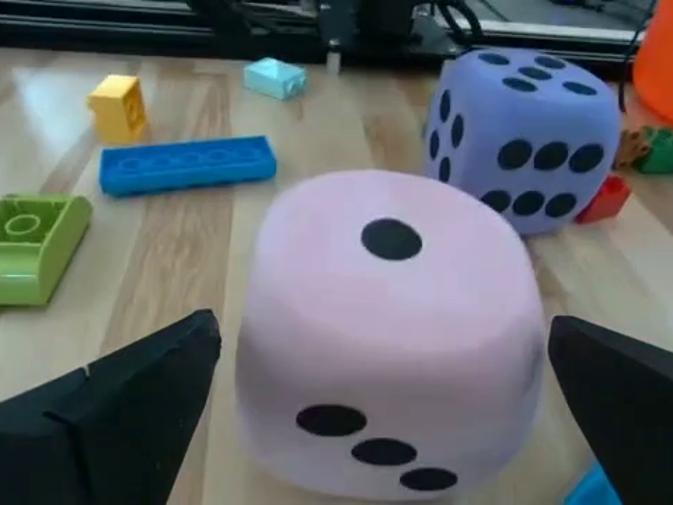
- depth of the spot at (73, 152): 11.2 inches.
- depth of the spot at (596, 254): 10.0 inches.
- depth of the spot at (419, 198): 5.1 inches.
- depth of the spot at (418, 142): 13.0 inches.
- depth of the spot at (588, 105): 8.5 inches.
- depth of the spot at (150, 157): 10.6 inches.
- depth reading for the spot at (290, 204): 5.0 inches.
